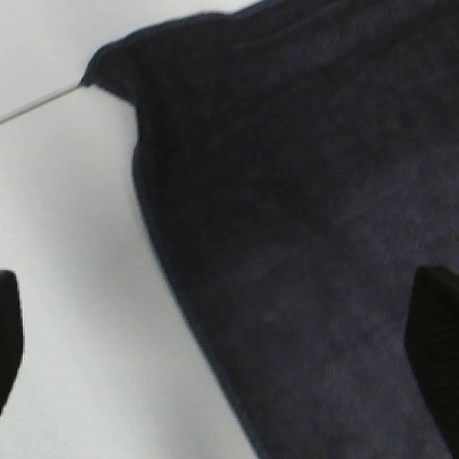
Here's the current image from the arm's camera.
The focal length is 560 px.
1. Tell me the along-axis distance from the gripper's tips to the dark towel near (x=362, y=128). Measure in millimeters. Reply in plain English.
223 millimetres from the fingertips.
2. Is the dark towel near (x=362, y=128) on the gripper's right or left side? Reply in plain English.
It's right for the dark towel near (x=362, y=128).
